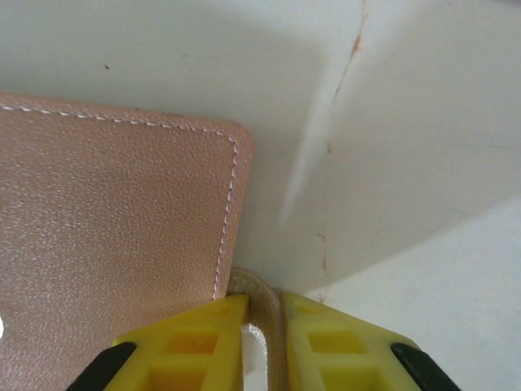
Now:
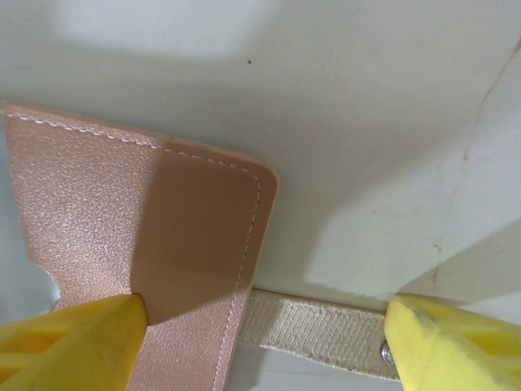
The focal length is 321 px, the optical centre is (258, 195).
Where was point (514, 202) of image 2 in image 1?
[379, 189]
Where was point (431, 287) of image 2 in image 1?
[322, 274]
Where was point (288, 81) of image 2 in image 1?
[150, 85]
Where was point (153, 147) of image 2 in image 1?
moved
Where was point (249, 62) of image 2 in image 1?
[106, 67]
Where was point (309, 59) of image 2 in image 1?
[167, 63]
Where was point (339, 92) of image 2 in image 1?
[202, 94]
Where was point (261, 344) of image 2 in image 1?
hidden
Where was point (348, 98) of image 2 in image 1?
[212, 100]
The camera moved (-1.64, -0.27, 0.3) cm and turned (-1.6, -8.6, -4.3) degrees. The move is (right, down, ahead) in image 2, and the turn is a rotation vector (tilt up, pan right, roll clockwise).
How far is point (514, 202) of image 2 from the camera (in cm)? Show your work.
In image 1: (379, 189)
Lens distortion: small
Without the rotation = (379, 189) rotated by (1.6, 8.6, 4.3) degrees = (438, 191)
Shift in x = 438 − 514 = -76 px
Pixels from centre = 438 − 258 = 180 px
Depth = (focal length × move right − pixels from centre × move ahead) ÷ shift = (321 × (-1.64) − 180 × 0.3) ÷ (-76) = (-526.44 − 54) ÷ (-76) = -580.44 ÷ (-76) = 7.6 cm
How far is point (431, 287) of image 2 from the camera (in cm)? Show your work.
In image 1: (322, 274)
Lens distortion: small
Without the rotation = (322, 274) rotated by (1.6, 8.6, 4.3) degrees = (367, 274)
Shift in x = 367 − 431 = -64 px
Pixels from centre = 367 − 258 = 109 px
Depth = (focal length × move right − pixels from centre × move ahead) ÷ shift = (321 × (-1.64) − 109 × 0.3) ÷ (-64) = (-526.44 − 32.7) ÷ (-64) = -559.14 ÷ (-64) = 8.7 cm
